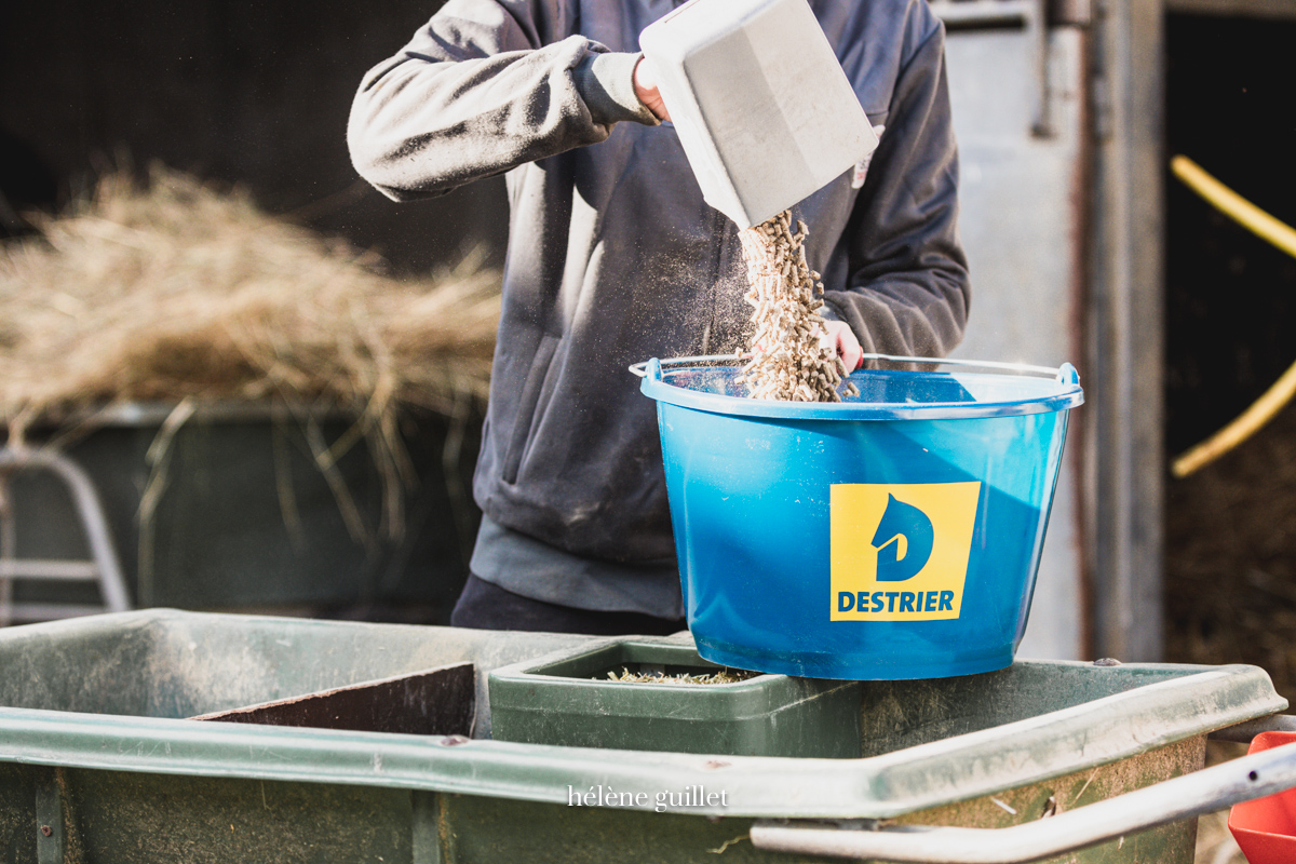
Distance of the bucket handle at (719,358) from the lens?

about 2.03 m

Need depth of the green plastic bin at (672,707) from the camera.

about 1.77 m

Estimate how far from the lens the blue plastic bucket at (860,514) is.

about 1.75 m

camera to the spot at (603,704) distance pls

about 1.78 m

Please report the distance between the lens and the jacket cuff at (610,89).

about 1.88 m

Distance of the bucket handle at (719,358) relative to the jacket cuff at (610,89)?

about 0.31 m

